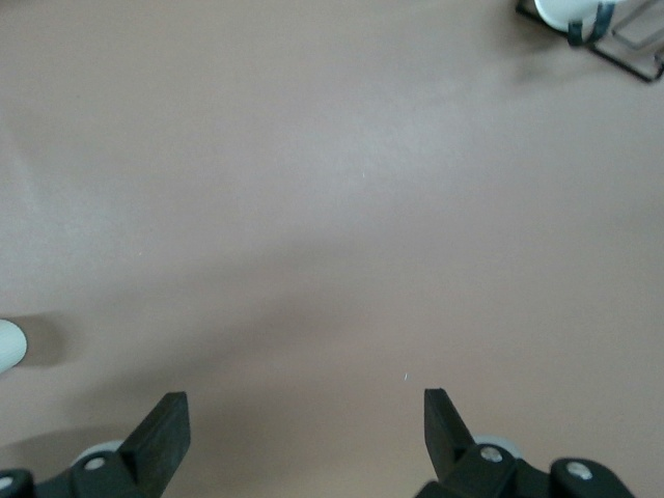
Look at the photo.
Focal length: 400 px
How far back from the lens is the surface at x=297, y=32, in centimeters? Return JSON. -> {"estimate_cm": 54.1}
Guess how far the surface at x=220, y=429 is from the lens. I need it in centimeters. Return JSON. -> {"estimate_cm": 62.6}
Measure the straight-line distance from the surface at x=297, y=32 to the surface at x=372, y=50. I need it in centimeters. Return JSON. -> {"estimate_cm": 10.6}
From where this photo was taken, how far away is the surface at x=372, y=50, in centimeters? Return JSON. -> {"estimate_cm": 54.6}
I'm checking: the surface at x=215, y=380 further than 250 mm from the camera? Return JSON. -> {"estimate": true}
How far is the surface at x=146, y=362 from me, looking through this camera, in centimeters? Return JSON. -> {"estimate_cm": 60.9}
